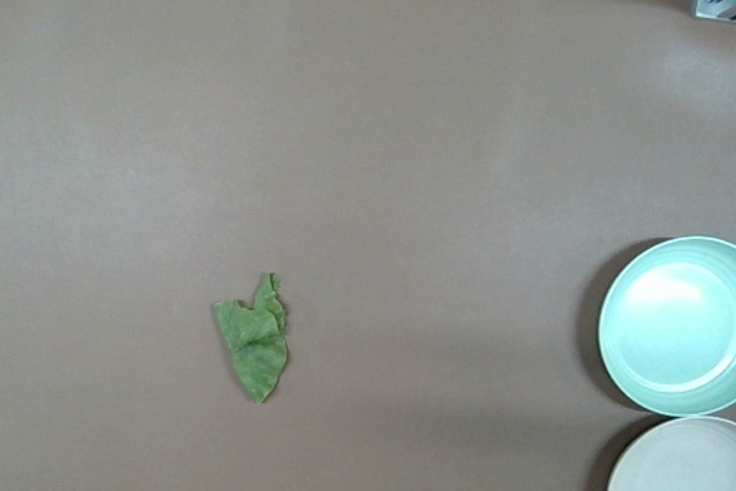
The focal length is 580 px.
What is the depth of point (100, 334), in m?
0.64
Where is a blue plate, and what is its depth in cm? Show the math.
Pixel: (677, 316)
Endpoints: (676, 239), (676, 414)
Apparent span = 414 - 239 = 175 px
True span ≈ 19.4 cm
Depth = focal length · true span / apparent span = 580 · 19.4 / 175 = 64.3 cm
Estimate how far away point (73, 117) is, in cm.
62.5
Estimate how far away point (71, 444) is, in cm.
65.1
